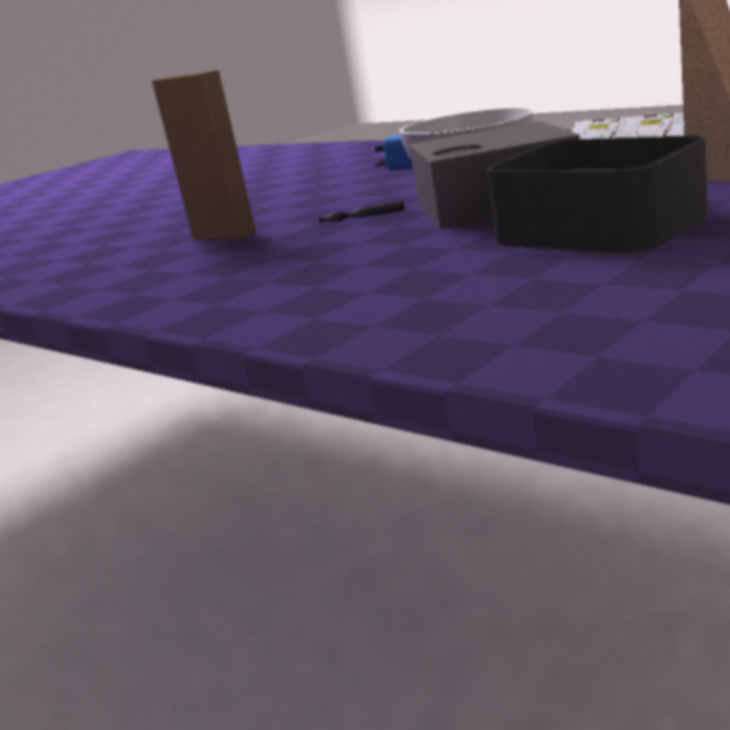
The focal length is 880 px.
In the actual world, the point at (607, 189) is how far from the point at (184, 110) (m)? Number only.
0.43

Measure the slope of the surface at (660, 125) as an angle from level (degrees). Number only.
18

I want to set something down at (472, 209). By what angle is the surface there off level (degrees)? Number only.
90

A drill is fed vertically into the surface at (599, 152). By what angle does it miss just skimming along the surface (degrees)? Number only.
0

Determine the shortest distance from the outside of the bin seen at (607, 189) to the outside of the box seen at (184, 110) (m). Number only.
0.28

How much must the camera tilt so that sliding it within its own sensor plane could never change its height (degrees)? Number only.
69

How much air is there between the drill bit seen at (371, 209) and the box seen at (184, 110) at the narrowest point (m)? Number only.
0.06

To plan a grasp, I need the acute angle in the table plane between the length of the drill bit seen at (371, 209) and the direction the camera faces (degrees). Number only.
90

